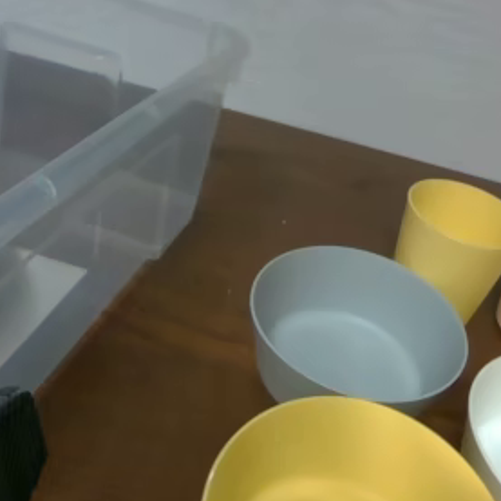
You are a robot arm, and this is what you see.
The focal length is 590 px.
Check whether the width of the yellow cup at column 460, row 207 is under 0.04 m.
=> no
Check which of the grey bowl at column 357, row 324 and the yellow bowl at column 340, row 482 is farther from the camera.
=> the grey bowl
